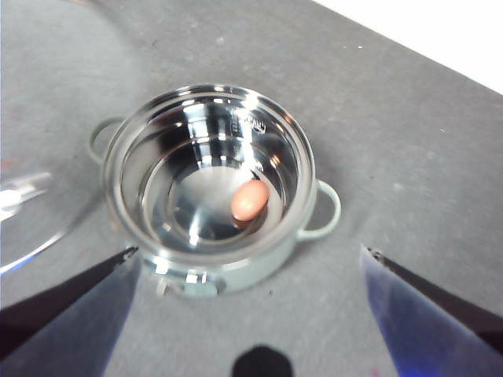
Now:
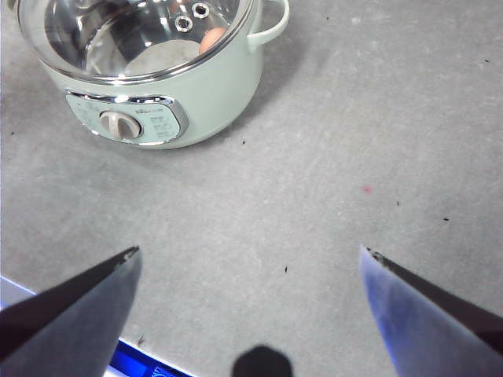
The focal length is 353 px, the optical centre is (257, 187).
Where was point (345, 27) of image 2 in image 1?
[387, 191]
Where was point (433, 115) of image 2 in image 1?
hidden
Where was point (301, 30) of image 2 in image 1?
[345, 184]
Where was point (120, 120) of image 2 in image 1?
[168, 285]
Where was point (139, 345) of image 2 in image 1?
out of view
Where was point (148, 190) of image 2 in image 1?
[173, 323]
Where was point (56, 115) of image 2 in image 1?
[107, 222]
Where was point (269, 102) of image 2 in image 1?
[302, 255]
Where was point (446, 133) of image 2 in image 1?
hidden
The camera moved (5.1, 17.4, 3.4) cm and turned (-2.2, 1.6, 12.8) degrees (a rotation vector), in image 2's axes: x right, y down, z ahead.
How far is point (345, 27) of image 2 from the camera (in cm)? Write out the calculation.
Match in image 1: (387, 191)
Lens distortion: small
Corrected for the turn = (387, 191) rotated by (2.2, -1.6, -12.8) degrees = (372, 150)
Shift in y = 150 - 27 = 123 px
Pixels from centre = 150 - 187 = -37 px
Depth = (focal length × move down - pixels from centre × move ahead) / shift = (353 × 17.4 - (-37) × 3.4) / 123 = (6142.2 - (-125.8)) / 123 = 6268 / 123 = 51.0 cm
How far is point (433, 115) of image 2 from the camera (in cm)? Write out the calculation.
Match in image 1: hidden, so can't triangulate
Depth ≈ 44.7 cm
